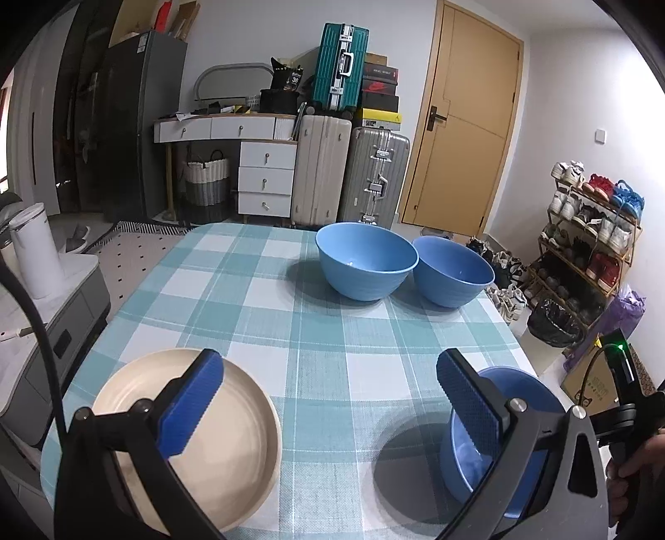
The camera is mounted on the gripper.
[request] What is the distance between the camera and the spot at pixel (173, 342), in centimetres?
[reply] 27.9 centimetres
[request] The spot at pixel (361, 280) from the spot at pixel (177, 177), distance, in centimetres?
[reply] 181.7 centimetres
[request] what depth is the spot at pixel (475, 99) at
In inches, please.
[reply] 58.8 inches
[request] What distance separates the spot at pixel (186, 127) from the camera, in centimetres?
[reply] 118.6 centimetres
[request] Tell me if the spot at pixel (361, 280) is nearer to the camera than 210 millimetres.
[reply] No
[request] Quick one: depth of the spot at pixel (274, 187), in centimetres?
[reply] 146.9 centimetres
